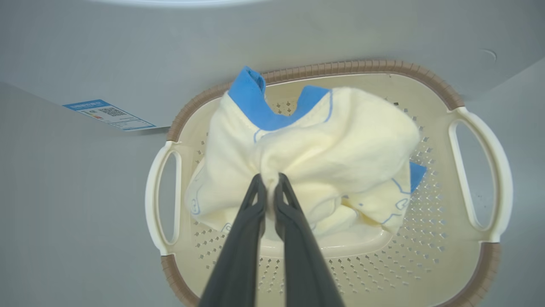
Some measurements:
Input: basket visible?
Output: yes
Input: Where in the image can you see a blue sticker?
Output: (108, 114)
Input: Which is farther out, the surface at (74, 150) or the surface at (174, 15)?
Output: That's the surface at (74, 150).
